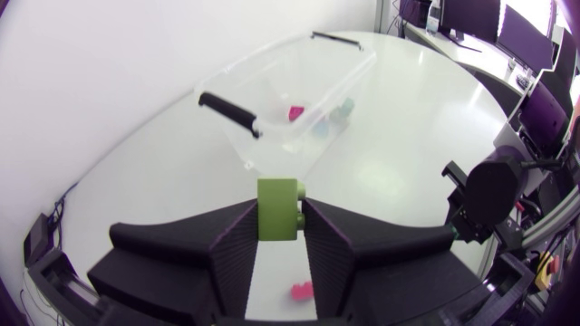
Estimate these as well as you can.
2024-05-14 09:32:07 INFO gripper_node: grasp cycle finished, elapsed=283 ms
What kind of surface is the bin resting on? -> A smooth white tabletop
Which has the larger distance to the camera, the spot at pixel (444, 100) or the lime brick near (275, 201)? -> the spot at pixel (444, 100)
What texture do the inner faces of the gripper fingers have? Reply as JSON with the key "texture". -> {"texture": "ridged"}
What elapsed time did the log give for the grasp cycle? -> 283 ms
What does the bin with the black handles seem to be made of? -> It seems to be made of clear plastic.
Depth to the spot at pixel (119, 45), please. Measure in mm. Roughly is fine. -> 361 millimetres
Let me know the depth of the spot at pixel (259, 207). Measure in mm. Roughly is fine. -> 98 millimetres
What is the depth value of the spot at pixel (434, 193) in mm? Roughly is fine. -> 311 millimetres
